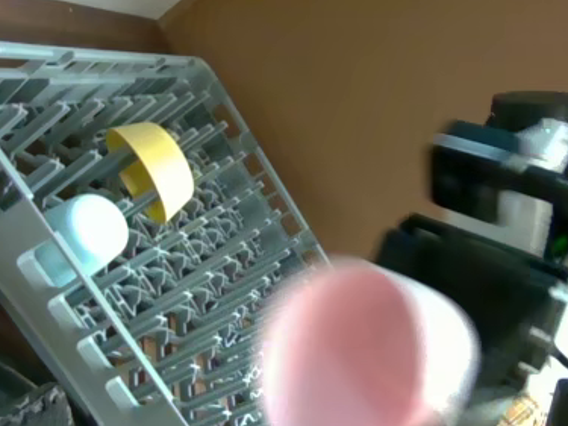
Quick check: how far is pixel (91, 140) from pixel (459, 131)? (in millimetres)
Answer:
461 millimetres
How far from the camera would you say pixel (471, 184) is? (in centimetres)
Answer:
25.1 centimetres
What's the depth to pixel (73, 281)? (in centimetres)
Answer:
39.4 centimetres
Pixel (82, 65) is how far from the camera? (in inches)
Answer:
21.3 inches
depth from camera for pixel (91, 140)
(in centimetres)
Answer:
58.3 centimetres
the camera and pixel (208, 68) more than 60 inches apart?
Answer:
no
